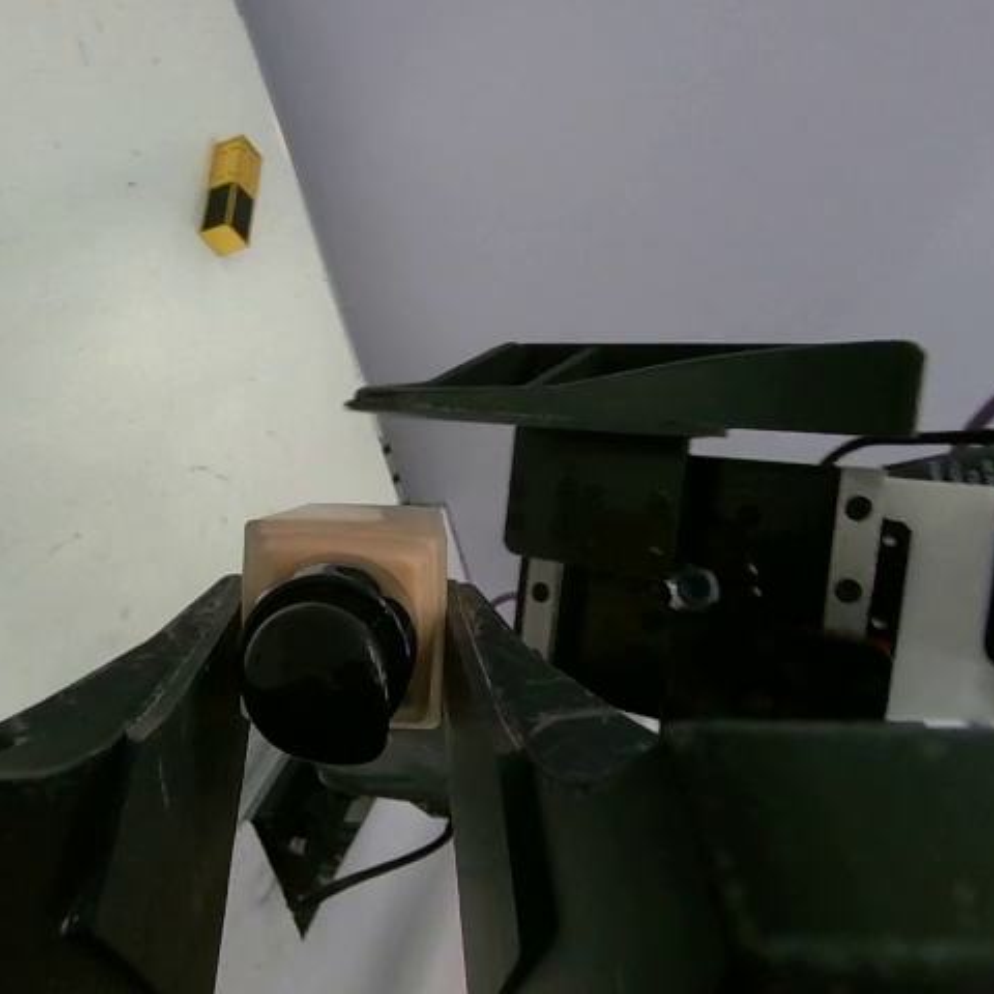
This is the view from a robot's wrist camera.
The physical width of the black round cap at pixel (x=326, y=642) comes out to 2.4 centimeters.
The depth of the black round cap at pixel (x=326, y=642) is 11.0 centimeters.
